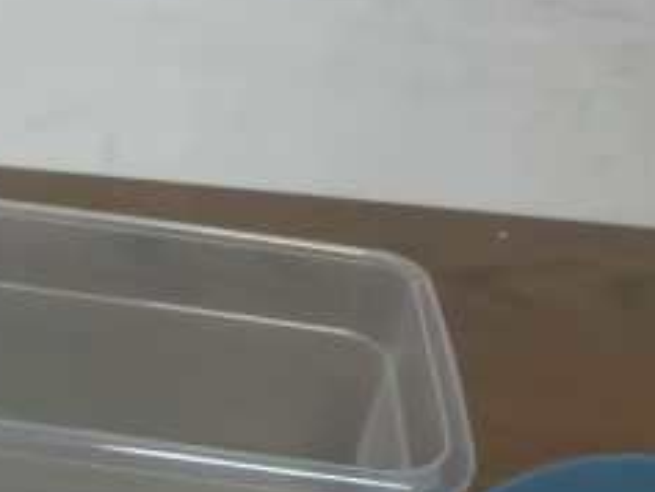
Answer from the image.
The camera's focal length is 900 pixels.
How far off is point (x=29, y=324) from whoever took this picture in meters?
0.341 m.
Estimate the distance between the camera and point (x=327, y=335). Report lengths in meters.
0.341 m.
Determine the distance from point (x=570, y=244) to point (x=29, y=324). Report lengths in meters.
0.391 m.
Where along the depth axis is point (x=269, y=34), counting from the camera in meters?
0.575 m.
Could you estimate how far point (x=601, y=142) is from the camera in meters?
0.632 m.
